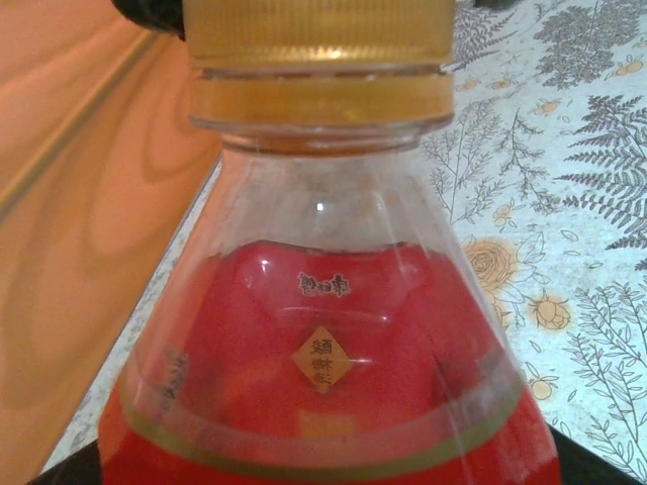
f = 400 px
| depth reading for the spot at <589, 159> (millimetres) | 270 |
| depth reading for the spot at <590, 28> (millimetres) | 340 |
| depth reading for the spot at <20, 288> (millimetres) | 466 |
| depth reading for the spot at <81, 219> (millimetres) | 524 |
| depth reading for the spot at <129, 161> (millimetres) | 581 |
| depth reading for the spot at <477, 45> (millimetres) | 421 |
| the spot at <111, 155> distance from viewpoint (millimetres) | 562 |
